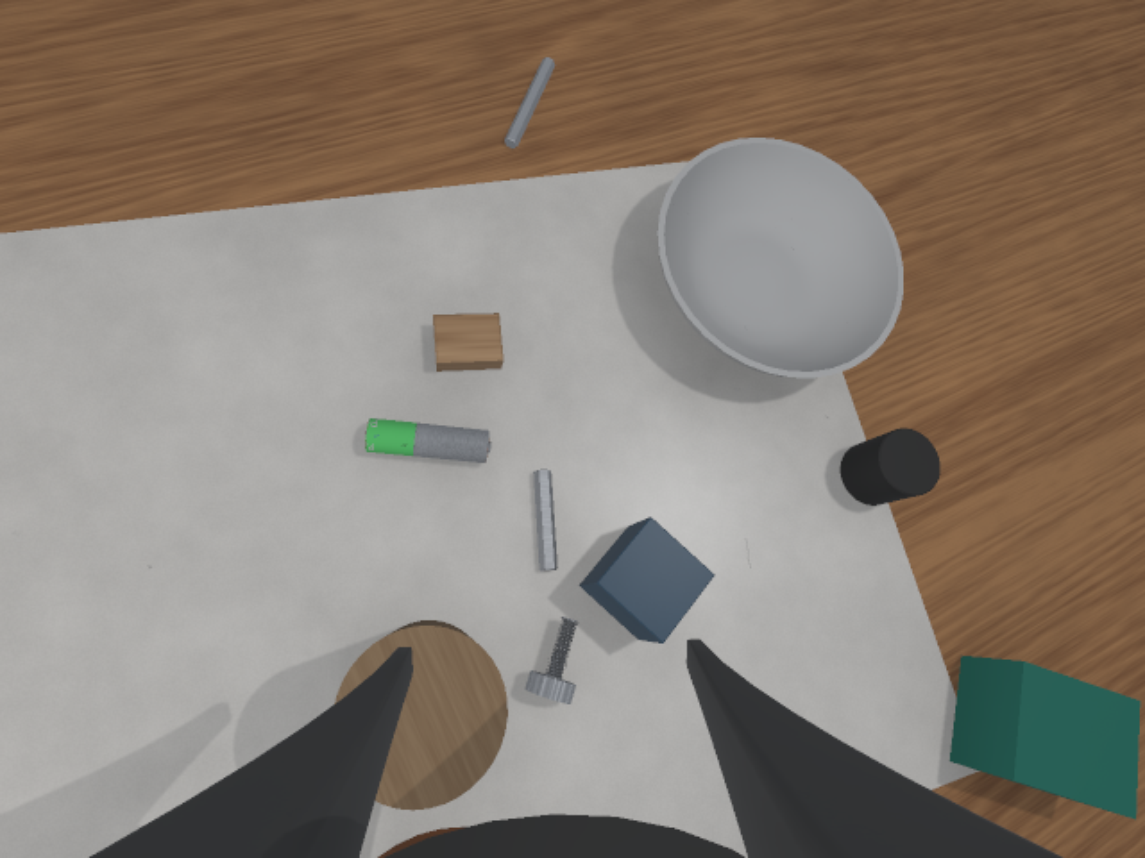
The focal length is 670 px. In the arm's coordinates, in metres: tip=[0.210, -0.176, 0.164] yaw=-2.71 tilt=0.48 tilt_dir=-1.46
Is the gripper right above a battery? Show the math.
Battery: at (426, 440)
Going straight down, the gripper lands at: (497, 633)
Error right in the picture: about -0.030 m
Error up in the picture: about 0.078 m
Picture right, in the arm's axes = (cos(yaw), sin(yaw)) = (cos(-2.71), sin(-2.71)) = (-0.908, -0.418)
Picture up, in the arm's axes = (-sin(yaw), cos(yaw)) = (0.418, -0.908)
Move = error right * picture right + error up * picture up = -0.030 * (-0.908, -0.418) + 0.078 * (0.418, -0.908) = (0.060, -0.058) m
Target = tip + move = (0.210, -0.176) + (0.060, -0.058) = (0.270, -0.234) m
Length of the move = sqrt(0.060^2 + (-0.058)^2) = 0.083 m
Lined up (within 0.02 m)? 0.083 >= 0.02, so no
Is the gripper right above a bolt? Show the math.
Bolt: at (555, 669)
Going straight down, the gripper lands at: (497, 633)
Error right in the picture: about 0.022 m
Error up in the picture: about -0.014 m
Picture right, in the arm's axes = (cos(yaw), sin(yaw)) = (cos(-2.71), sin(-2.71)) = (-0.908, -0.418)
Picture up, in the arm's axes = (-sin(yaw), cos(yaw)) = (0.418, -0.908)
Move = error right * picture right + error up * picture up = 0.022 * (-0.908, -0.418) + (-0.014) * (0.418, -0.908) = (-0.026, 0.004) m
Target = tip + move = (0.210, -0.176) + (-0.026, 0.004) = (0.184, -0.172) m
Length of the move = sqrt((-0.026)^2 + 0.004^2) = 0.026 m
Lined up (within 0.02 m)? 0.026 >= 0.02, so no
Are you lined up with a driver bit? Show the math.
Driver bit: at (544, 521)
Going straight down, the gripper lands at: (497, 633)
Error right in the picture: about 0.020 m
Error up in the picture: about 0.046 m
Picture right, in the arm's axes = (cos(yaw), sin(yaw)) = (cos(-2.71), sin(-2.71)) = (-0.908, -0.418)
Picture up, in the arm's axes = (-sin(yaw), cos(yaw)) = (0.418, -0.908)
Move = error right * picture right + error up * picture up = 0.020 * (-0.908, -0.418) + 0.046 * (0.418, -0.908) = (0.001, -0.050) m
Target = tip + move = (0.210, -0.176) + (0.001, -0.050) = (0.211, -0.226) m
Length of the move = sqrt(0.001^2 + (-0.050)^2) = 0.050 m
Lined up (within 0.02 m)? 0.050 >= 0.02, so no
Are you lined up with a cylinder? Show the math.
Cylinder: at (437, 714)
Going straight down, the gripper lands at: (497, 633)
Error right in the picture: about -0.024 m
Error up in the picture: about -0.018 m
Picture right, in the arm's axes = (cos(yaw), sin(yaw)) = (cos(-2.71), sin(-2.71)) = (-0.908, -0.418)
Picture up, in the arm's axes = (-sin(yaw), cos(yaw)) = (0.418, -0.908)
Move = error right * picture right + error up * picture up = -0.024 * (-0.908, -0.418) + (-0.018) * (0.418, -0.908) = (0.014, 0.026) m
Target = tip + move = (0.210, -0.176) + (0.014, 0.026) = (0.224, -0.150) m
Length of the move = sqrt(0.014^2 + 0.026^2) = 0.030 m
Lined up (within 0.02 m)? 0.030 >= 0.02, so no
